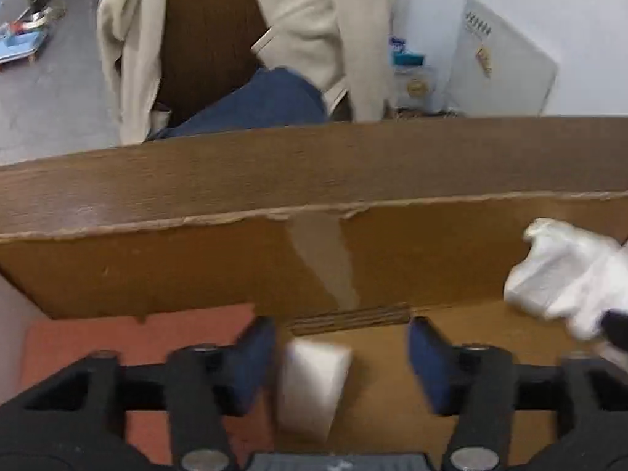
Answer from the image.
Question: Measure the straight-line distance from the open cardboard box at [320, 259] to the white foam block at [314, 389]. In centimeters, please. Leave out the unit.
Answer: 5

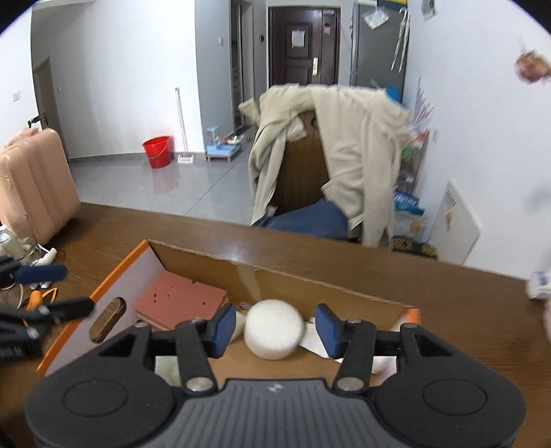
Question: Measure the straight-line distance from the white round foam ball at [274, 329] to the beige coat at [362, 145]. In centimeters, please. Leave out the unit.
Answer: 67

